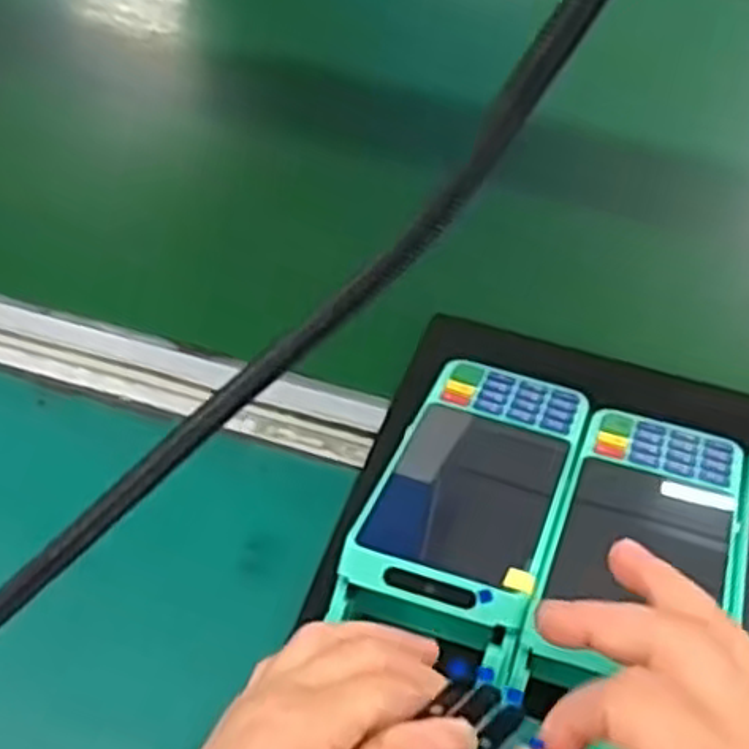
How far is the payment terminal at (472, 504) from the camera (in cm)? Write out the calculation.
Edge pixels: (530, 376), (447, 656)
Real size ≈ 12.8 cm
Apparent size = √((530 − 447)² + (656 − 376)²) = 292 px
Focal length ≈ 980 px
Depth = focal length × real size ÷ apparent size = 980 × 12.8 ÷ 292 = 43.0 cm
